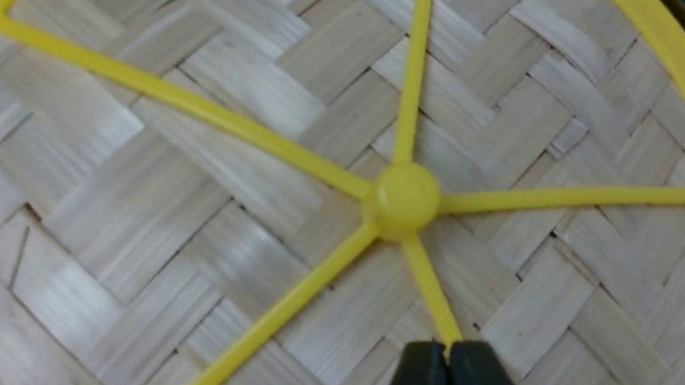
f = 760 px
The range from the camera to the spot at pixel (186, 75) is 19.4 cm.
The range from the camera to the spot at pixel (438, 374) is 10.1 cm.
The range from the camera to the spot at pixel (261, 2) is 20.5 cm.
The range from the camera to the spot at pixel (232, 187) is 18.3 cm.
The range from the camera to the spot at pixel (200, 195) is 18.2 cm.
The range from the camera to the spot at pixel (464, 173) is 19.0 cm.
